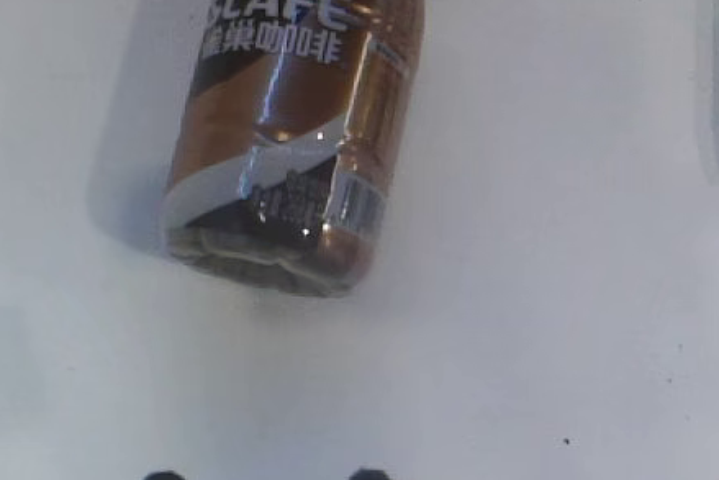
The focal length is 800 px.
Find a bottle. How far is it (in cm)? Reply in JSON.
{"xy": [308, 56], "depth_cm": 19.1}
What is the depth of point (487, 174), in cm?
25.8
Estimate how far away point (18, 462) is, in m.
0.237
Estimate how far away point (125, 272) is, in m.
0.243
